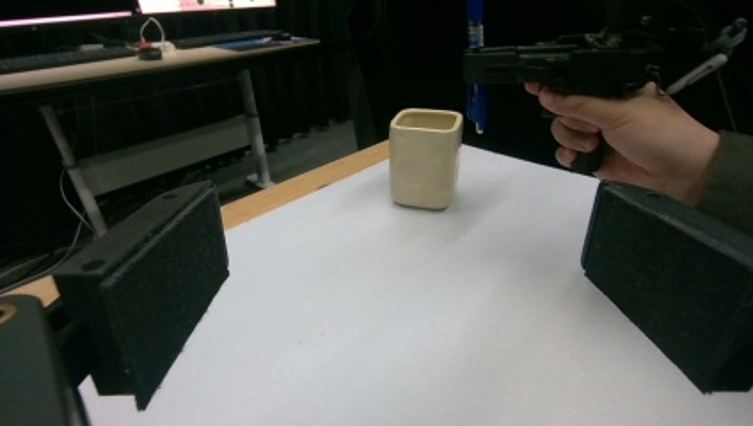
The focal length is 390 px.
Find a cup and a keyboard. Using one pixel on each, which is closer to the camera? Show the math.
Cup: pixel (425, 149), depth: about 44.8 cm
Keyboard: pixel (55, 59), depth: about 110.5 cm
Depths: 44.8 < 110.5
Answer: cup
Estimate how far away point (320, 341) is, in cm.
31.5
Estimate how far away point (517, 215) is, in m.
0.474
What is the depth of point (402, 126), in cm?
49.4
